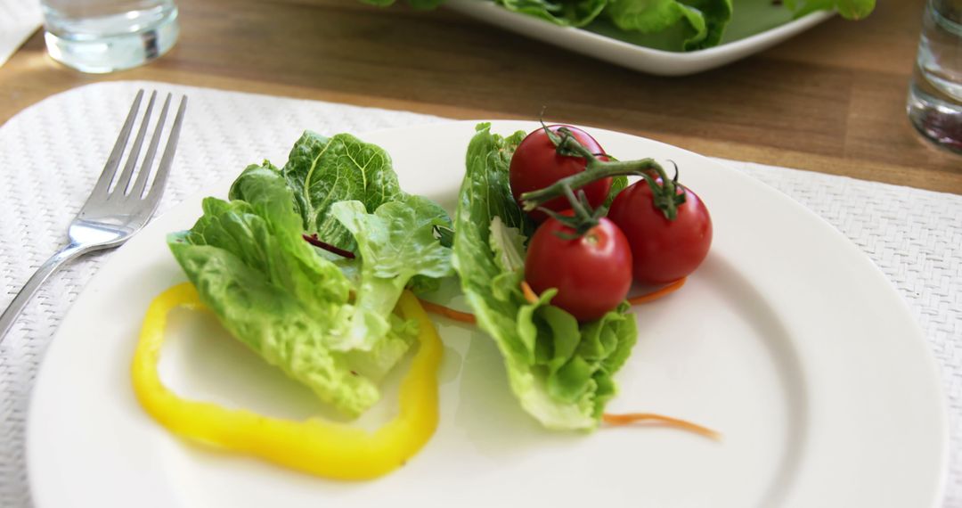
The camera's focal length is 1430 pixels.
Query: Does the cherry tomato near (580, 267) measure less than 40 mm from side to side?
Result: Yes
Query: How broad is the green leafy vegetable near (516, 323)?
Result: Roughly 42 mm.
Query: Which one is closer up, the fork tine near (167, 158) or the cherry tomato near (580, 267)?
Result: The cherry tomato, it seems.
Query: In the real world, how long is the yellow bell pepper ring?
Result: Estimated 80 mm.
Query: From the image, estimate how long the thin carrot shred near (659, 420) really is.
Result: Roughly 33 mm at its longest.
